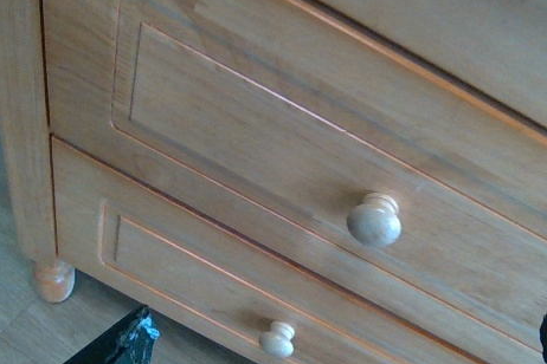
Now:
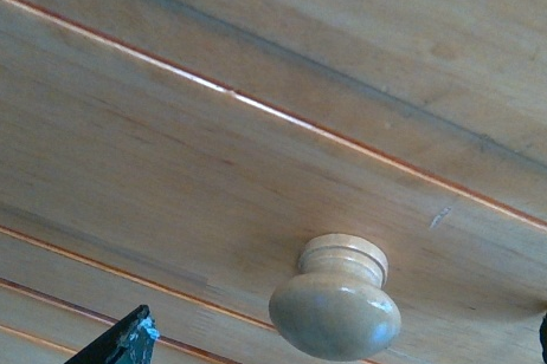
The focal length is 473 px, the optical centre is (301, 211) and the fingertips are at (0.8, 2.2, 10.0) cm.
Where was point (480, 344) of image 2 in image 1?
[440, 258]
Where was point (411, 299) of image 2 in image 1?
[408, 229]
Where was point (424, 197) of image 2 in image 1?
[413, 178]
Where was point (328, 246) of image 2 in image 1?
[373, 197]
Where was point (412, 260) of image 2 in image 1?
[408, 207]
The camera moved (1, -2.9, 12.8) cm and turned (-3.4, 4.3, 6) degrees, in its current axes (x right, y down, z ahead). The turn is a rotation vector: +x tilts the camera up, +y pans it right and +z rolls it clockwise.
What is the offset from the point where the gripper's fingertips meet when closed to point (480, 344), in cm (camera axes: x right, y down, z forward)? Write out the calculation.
In image 1: (440, 258)
Lens distortion: small
With the camera's turn undone = (440, 258) rotated by (3.4, -4.3, -6) degrees = (404, 217)
Shift in y = 217 − 344 = -127 px
Pixels from centre = 217 − 211 = 6 px
Depth = (focal length × move down − pixels from centre × move ahead) ÷ shift = (473 × (-2.9) − 6 × 12.8) ÷ (-127) = (-1371.7 − 76.8) ÷ (-127) = -1448.5 ÷ (-127) = 11.4 cm
Right of the camera = (x − centre x) × depth ÷ focal length = (480 − 301) × 11.4 ÷ 473 = 4.3 cm
Down from the camera = (y − centre y) × depth ÷ focal length = (344 − 211) × 11.4 ÷ 473 = 3.2 cm
Offset = (right, down, depth) − fingertips = (4.3, 3.2, 11.4) − (0.8, 2.2, 10.0) = (3.5, 1.0, 1.4) cm
Between the fingers? maybe
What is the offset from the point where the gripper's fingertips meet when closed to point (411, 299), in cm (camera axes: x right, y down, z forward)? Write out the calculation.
In image 1: (408, 229)
Lens distortion: small
With the camera's turn undone = (408, 229) rotated by (3.4, -4.3, -6) degrees = (371, 192)
Shift in y = 192 − 299 = -107 px
Pixels from centre = 192 − 211 = -19 px
Depth = (focal length × move down − pixels from centre × move ahead) ÷ shift = (473 × (-2.9) − (-19) × 12.8) ÷ (-107) = (-1371.7 − (-243.2)) ÷ (-107) = -1128.5 ÷ (-107) = 10.5 cm
Right of the camera = (x − centre x) × depth ÷ focal length = (411 − 301) × 10.5 ÷ 473 = 2.4 cm
Down from the camera = (y − centre y) × depth ÷ focal length = (299 − 211) × 10.5 ÷ 473 = 2.0 cm
Offset = (right, down, depth) − fingertips = (2.4, 2.0, 10.5) − (0.8, 2.2, 10.0) = (1.6, -0.2, 0.5) cm
Between the fingers? maybe
